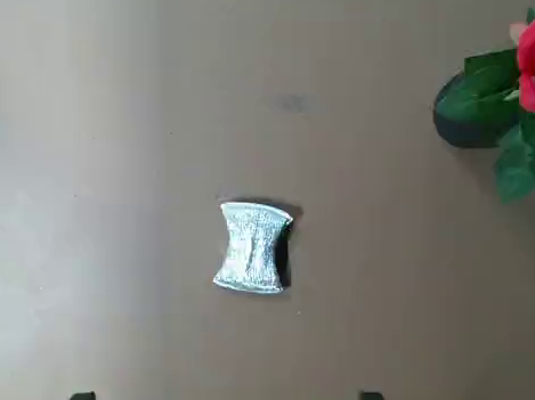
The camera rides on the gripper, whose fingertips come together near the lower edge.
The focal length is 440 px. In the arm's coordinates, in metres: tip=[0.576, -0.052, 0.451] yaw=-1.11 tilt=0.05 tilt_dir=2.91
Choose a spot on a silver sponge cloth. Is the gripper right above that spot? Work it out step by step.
Silver sponge cloth: at (254, 250)
Spot straight below the gripper: (260, 234)
Error right in the image ≈ -0.007 m
Error up in the image ≈ -0.021 m
Image right, in the arm's axes = (cos(yaw), sin(yaw)) = (cos(-1.11), sin(-1.11)) = (0.445, -0.896)
Image up, in the arm's axes = (-sin(yaw), cos(yaw)) = (0.896, 0.445)
Move = error right × image right + error up × image up = -0.007 × (0.445, -0.896) + (-0.021) × (0.896, 0.445) = (-0.022, -0.003) m
Goal = tip + move = (0.576, -0.052) + (-0.022, -0.003) = (0.554, -0.055) m
Length of the move = √((-0.022)² + (-0.003)²) = 0.022 m
Lined up (within 0.02 m)? 0.022 ≥ 0.02, so no
